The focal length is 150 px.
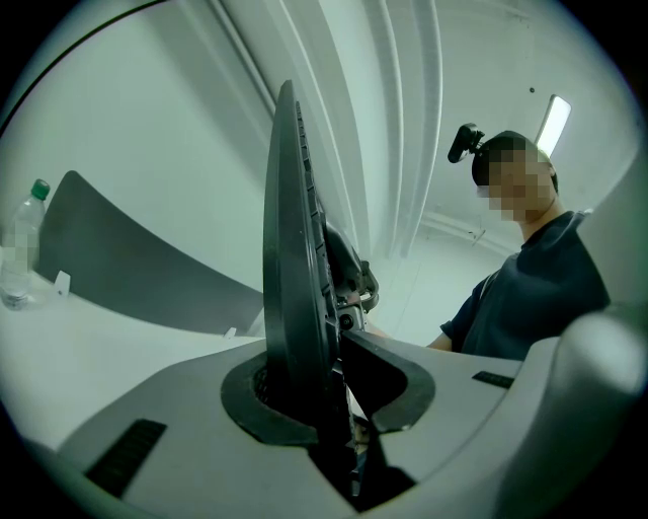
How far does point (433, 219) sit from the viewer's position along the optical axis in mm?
2444

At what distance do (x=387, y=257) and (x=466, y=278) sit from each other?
1.49m

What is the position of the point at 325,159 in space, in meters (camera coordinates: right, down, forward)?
(0.010, -0.639, 0.895)

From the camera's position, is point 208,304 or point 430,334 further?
point 430,334

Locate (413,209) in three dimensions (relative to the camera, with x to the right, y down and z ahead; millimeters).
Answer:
(873, -474, 1332)

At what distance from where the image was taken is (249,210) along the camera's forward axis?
0.73 meters

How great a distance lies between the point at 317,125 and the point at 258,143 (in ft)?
1.10

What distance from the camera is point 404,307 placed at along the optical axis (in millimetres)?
2050

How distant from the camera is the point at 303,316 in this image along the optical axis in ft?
0.24

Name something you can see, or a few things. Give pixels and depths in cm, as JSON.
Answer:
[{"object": "keyboard", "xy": [290, 253], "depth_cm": 8.8}]

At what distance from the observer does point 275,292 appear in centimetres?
8.1

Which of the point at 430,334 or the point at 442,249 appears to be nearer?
the point at 430,334

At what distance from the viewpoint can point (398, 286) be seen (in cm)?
219.4

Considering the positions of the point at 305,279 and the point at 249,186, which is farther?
the point at 249,186

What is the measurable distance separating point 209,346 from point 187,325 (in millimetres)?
107

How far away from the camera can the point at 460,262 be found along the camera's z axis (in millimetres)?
2200

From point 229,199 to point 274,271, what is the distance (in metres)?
0.73

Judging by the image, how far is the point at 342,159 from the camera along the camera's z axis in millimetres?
983
